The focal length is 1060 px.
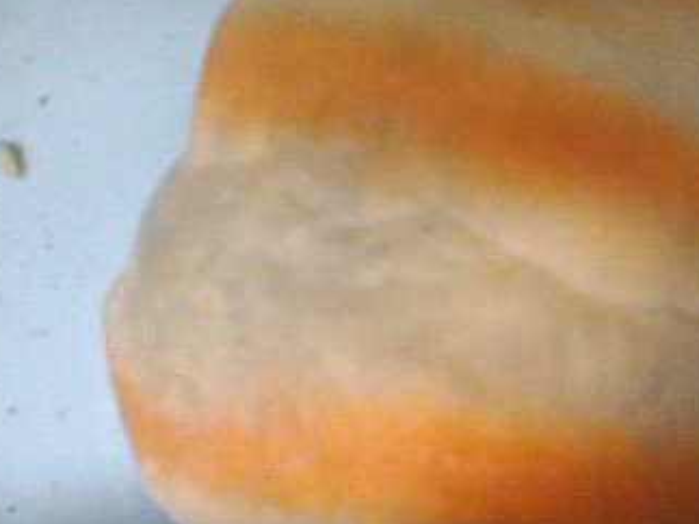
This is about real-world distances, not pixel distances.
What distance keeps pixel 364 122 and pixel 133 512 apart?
6.1cm

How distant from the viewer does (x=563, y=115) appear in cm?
9.2

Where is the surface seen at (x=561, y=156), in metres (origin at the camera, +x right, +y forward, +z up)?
(0.018, 0.091, 0.009)

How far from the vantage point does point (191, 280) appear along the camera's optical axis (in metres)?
0.097

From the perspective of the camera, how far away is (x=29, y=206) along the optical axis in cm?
13.1

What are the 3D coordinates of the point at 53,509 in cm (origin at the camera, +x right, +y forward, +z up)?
(-3.5, 12.9, -3.0)

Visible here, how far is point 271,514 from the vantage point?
0.090 meters

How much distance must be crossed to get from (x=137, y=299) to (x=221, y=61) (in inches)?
0.93

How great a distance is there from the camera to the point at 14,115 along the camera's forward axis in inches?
5.17

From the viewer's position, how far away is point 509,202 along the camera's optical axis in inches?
3.56

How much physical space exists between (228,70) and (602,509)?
0.173 feet

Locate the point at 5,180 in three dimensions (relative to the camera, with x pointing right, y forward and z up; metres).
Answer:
(-0.040, 0.131, 0.009)

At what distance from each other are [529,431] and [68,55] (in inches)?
3.03

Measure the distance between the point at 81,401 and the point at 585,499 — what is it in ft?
0.223

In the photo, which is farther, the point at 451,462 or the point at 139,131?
the point at 139,131

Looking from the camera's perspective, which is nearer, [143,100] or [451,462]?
[451,462]

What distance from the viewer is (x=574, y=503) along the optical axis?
0.084 m

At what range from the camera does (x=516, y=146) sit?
91 mm

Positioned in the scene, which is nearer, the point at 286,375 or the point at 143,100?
the point at 286,375

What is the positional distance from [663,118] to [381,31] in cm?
2.6

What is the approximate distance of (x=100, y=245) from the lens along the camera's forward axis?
0.428 feet
